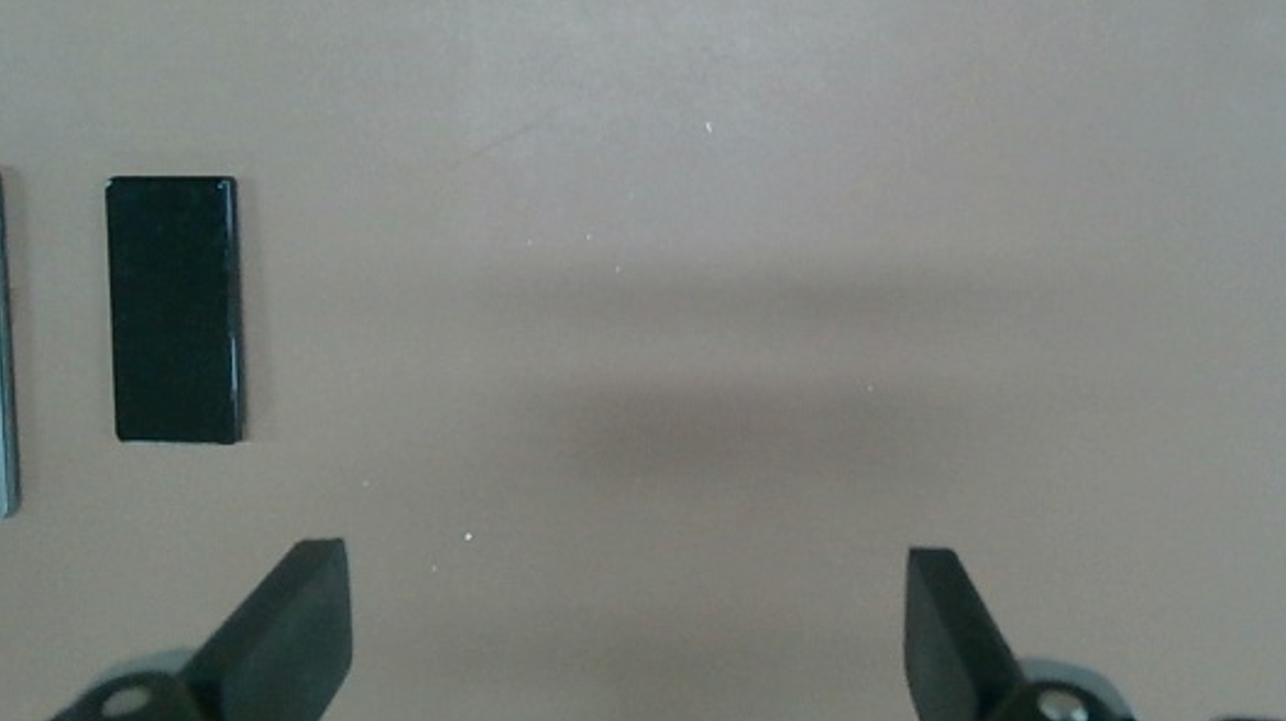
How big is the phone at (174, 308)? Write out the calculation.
Physical span ~ 15.7 cm
Edge pixels: (170, 177), (180, 441)
Span in pixels = sqrt((180 - 170)**2 + (441 - 177)**2) = 264 px
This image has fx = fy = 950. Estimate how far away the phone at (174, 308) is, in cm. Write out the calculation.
Depth = focal length * physical span / span in pixels = 950 * 15.7 / 264 = 56.5 cm
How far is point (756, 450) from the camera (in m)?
0.565
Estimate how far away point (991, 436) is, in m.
0.565
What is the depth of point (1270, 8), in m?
0.540
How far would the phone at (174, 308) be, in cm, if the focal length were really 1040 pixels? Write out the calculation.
Depth = focal length * physical span / span in pixels = 1040 * 15.7 / 264 = 61.8 cm
